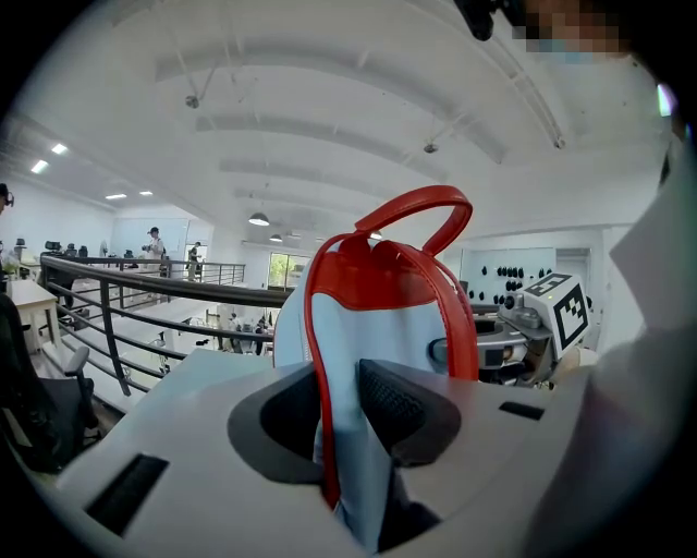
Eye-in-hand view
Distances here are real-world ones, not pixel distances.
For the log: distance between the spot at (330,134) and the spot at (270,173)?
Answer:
The distance is about 228.4cm.
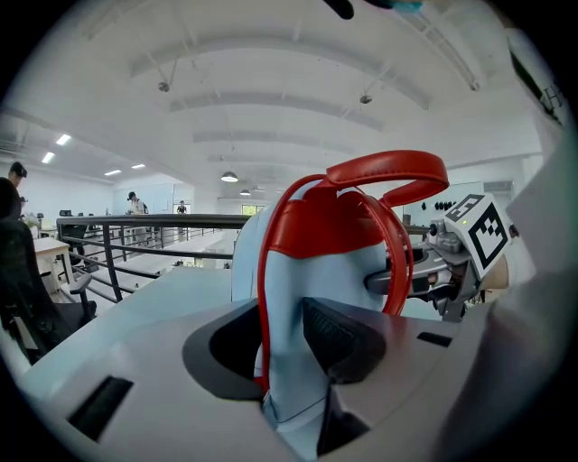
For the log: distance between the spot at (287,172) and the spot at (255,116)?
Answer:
The distance is about 356.5cm.
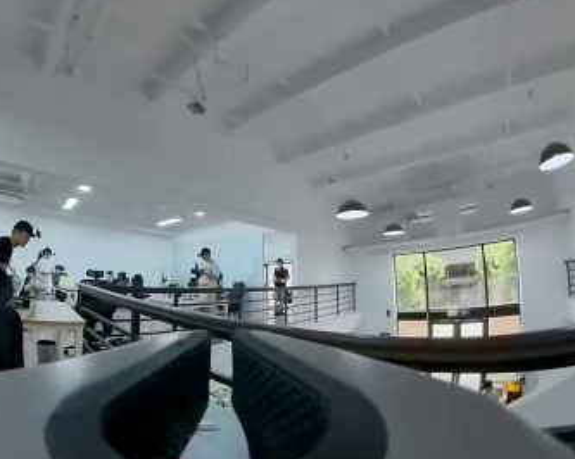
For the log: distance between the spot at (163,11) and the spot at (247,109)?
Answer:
The distance is about 217.3cm.
